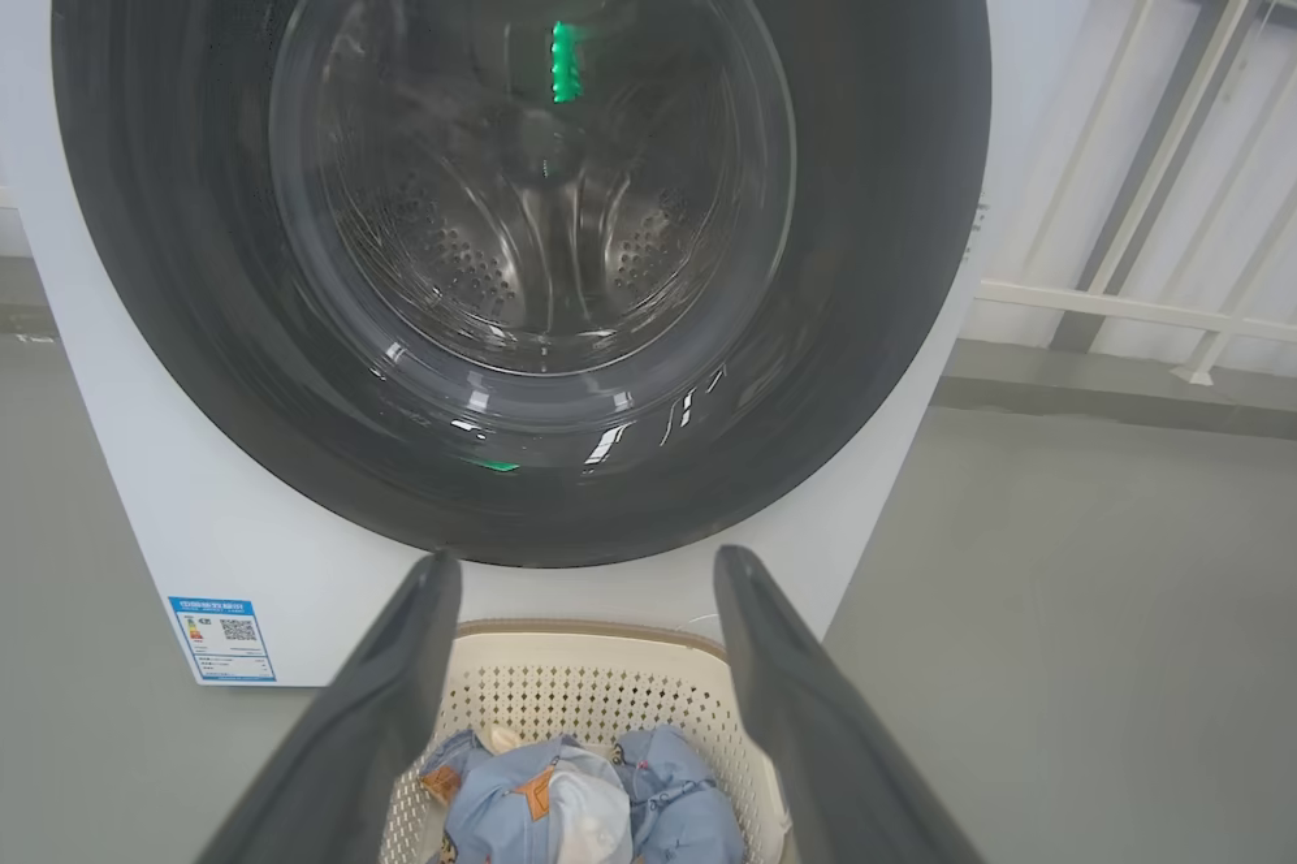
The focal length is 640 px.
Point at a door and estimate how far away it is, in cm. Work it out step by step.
Location: (855, 392)
Edge pixels: (113, 284), (951, 284)
Apparent size = 951 - 113 = 838 px
Real size ~ 47.4 cm
Distance = focal length * real size / apparent size = 640 * 47.4 / 838 = 36.2 cm
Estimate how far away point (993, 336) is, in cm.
150.4
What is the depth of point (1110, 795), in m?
0.596
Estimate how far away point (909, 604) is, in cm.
79.5
